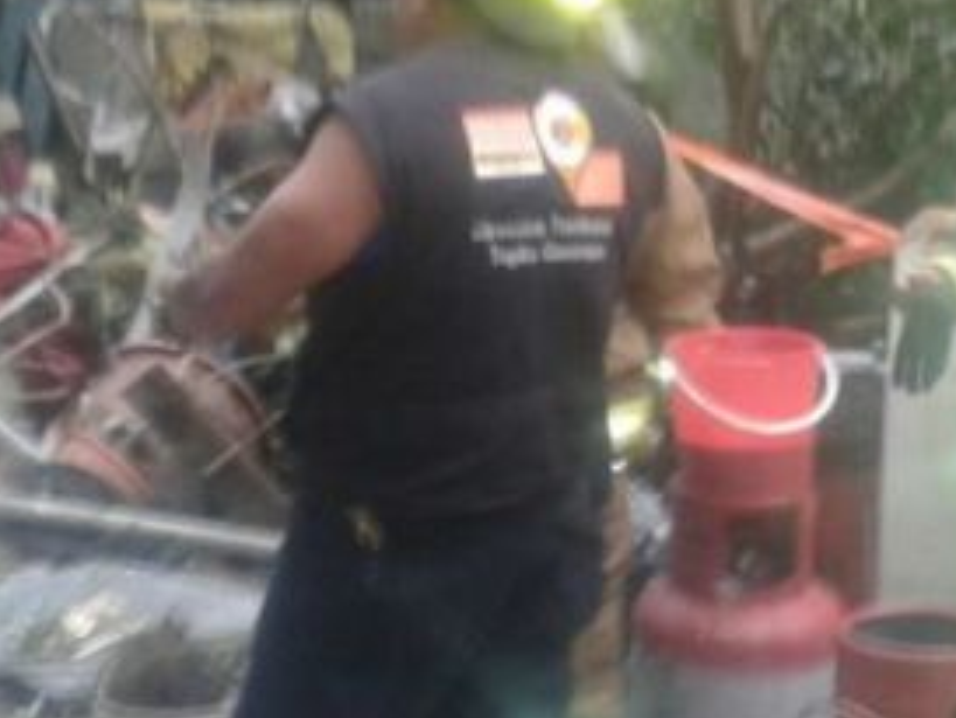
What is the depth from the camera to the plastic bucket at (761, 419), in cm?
381.8
